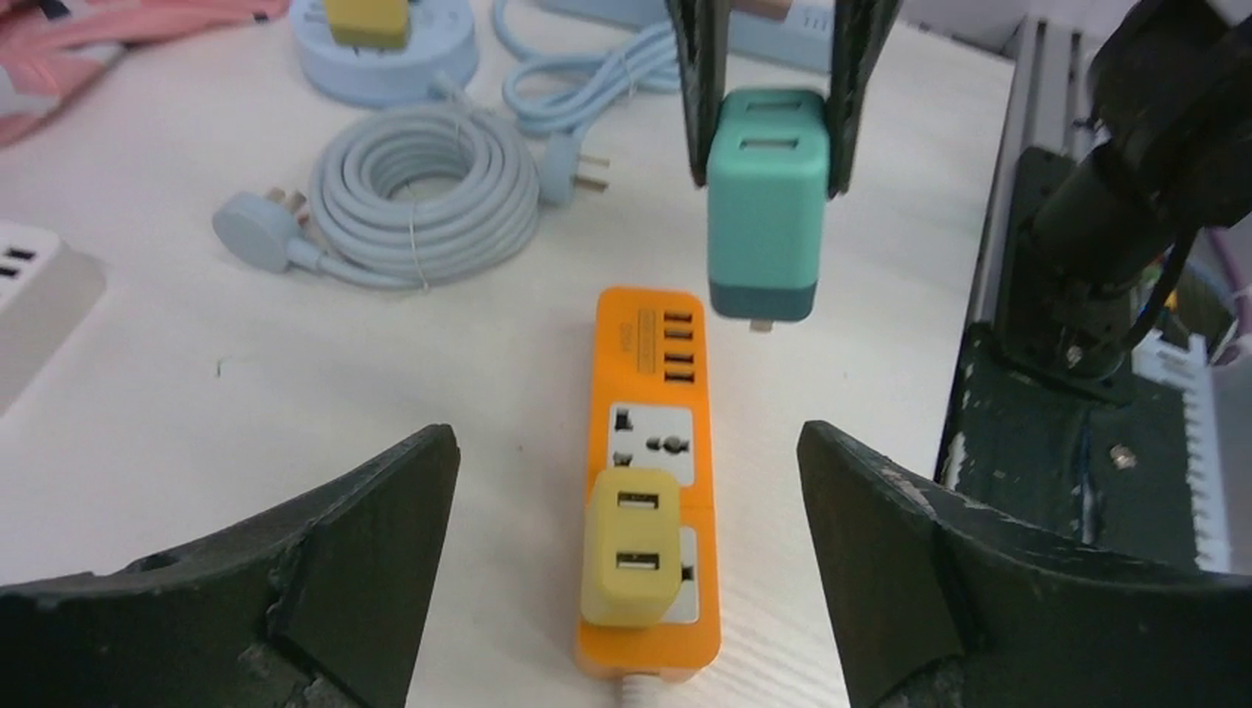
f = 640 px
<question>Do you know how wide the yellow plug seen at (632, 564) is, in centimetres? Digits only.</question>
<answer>2.7</answer>
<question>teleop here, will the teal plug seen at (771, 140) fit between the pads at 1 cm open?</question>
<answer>no</answer>
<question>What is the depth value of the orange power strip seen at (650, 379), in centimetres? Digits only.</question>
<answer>26.5</answer>
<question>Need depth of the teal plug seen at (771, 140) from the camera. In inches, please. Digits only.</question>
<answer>5.4</answer>
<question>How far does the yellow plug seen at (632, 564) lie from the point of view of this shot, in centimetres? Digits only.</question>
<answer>18.0</answer>
